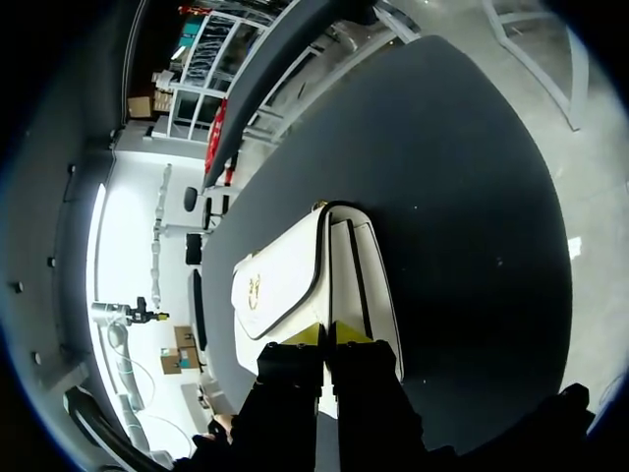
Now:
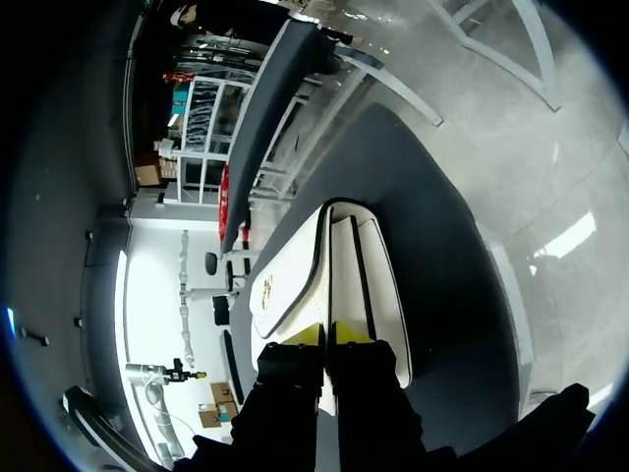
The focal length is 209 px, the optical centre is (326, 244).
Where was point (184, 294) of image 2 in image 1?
[158, 230]
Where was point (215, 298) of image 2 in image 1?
[189, 235]
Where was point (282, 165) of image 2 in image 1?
[281, 110]
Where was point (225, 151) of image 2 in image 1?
[224, 89]
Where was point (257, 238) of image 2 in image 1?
[240, 179]
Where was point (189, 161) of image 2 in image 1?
[185, 97]
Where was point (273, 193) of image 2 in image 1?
[267, 135]
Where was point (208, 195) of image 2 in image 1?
[198, 132]
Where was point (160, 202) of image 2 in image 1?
[148, 135]
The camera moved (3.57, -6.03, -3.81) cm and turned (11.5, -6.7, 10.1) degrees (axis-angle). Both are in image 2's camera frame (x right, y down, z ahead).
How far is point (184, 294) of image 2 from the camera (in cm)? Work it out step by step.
In image 1: (158, 230)
Lens distortion: too large to triangulate
Estimated depth ≈ 206.3 cm
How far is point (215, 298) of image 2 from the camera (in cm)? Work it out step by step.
In image 1: (189, 235)
Lens distortion: too large to triangulate
Estimated depth ≈ 189.3 cm
